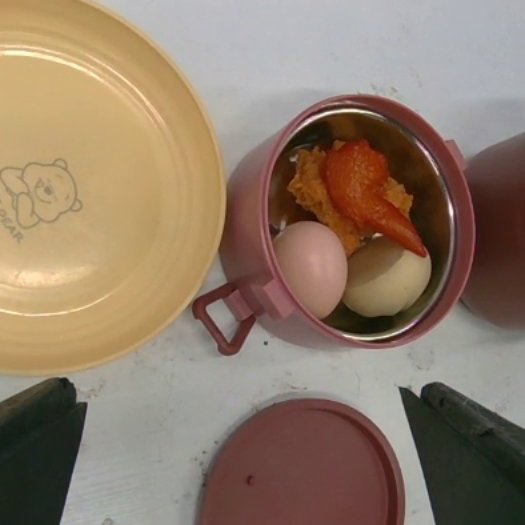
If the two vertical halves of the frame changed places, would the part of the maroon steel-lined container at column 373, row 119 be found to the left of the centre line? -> yes
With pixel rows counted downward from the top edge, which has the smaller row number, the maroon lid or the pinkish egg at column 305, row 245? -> the pinkish egg
